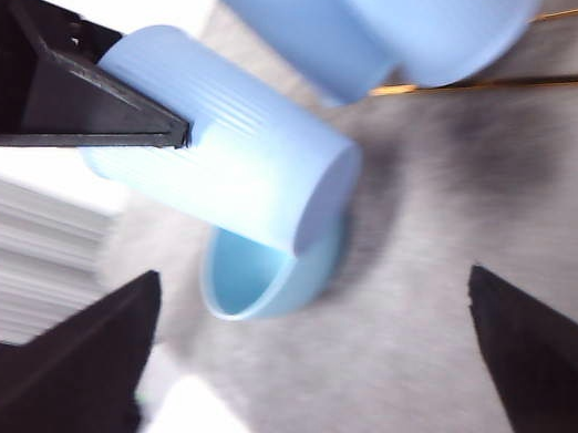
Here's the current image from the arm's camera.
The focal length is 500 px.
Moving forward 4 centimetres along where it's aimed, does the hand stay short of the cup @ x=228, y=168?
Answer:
Yes
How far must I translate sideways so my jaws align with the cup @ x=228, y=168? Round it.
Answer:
For the fingers to line up with the cup @ x=228, y=168, the hand should shift 4 centimetres to the left.
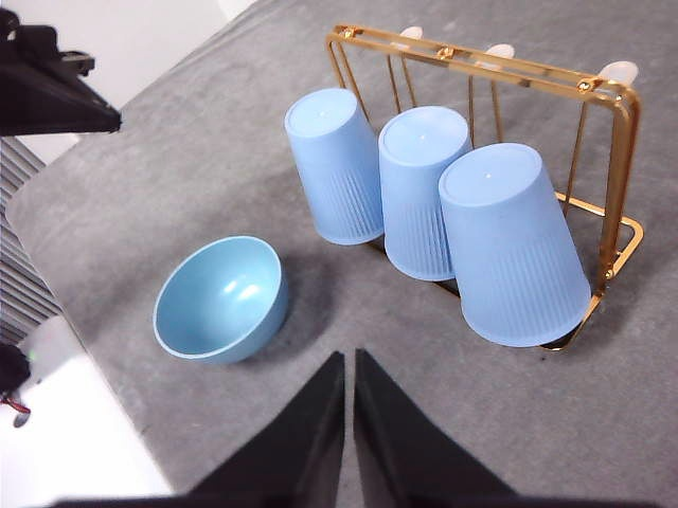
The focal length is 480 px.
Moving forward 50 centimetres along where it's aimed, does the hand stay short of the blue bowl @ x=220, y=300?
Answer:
No
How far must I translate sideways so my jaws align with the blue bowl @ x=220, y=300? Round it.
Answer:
For the fingers to line up with the blue bowl @ x=220, y=300, the hand should shift 12 centimetres to the left.
